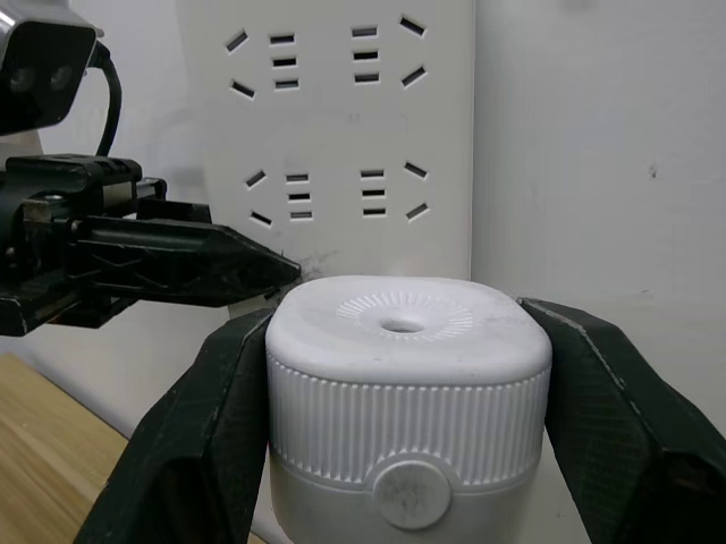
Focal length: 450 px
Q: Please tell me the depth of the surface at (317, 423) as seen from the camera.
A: 7.4 centimetres
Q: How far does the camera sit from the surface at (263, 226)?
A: 15.1 centimetres
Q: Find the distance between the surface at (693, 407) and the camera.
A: 6.2 centimetres
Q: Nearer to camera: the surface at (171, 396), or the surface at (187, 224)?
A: the surface at (171, 396)
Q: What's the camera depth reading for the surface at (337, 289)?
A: 11.2 centimetres
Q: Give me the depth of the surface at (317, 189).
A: 14.6 centimetres
